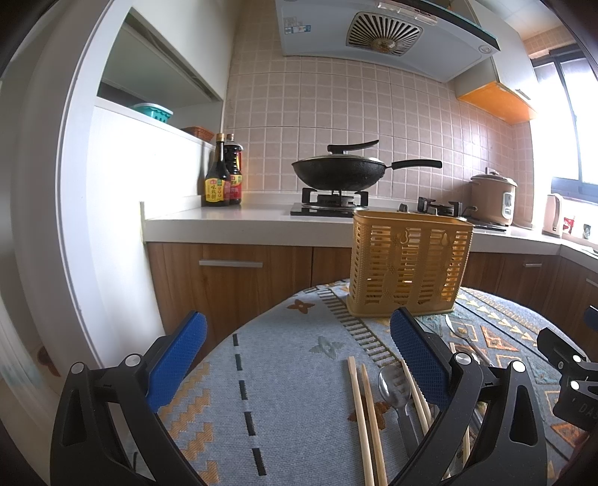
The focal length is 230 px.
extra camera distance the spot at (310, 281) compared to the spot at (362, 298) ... 17.8 cm.
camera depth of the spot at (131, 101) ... 61.1 cm.
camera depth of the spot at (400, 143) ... 93.7 cm.
